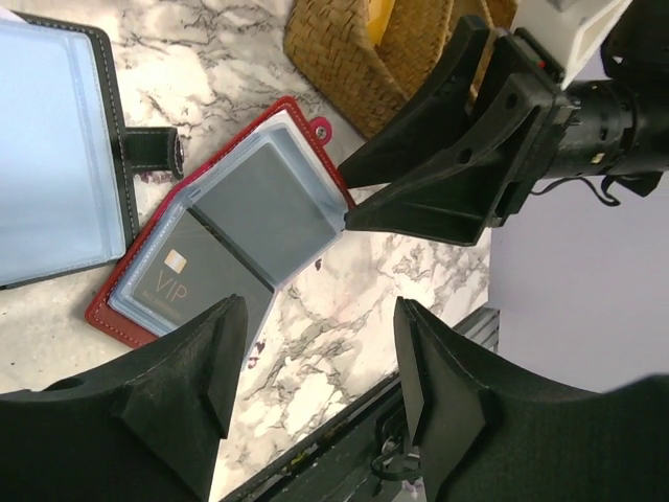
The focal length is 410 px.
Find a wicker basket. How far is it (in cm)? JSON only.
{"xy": [345, 52], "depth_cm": 25.0}
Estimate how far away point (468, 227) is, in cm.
24.6
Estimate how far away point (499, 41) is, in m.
0.211
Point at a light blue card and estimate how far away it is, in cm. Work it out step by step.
Pixel: (47, 146)
Edge pixels: (62, 30), (62, 272)
Apparent size = 272 − 30 = 242 px
Real size ≈ 9.7 cm
Depth = focal length × real size ÷ apparent size = 410 × 9.7 ÷ 242 = 16.4 cm
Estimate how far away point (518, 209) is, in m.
0.242
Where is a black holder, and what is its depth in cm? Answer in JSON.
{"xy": [146, 146], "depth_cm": 19.6}
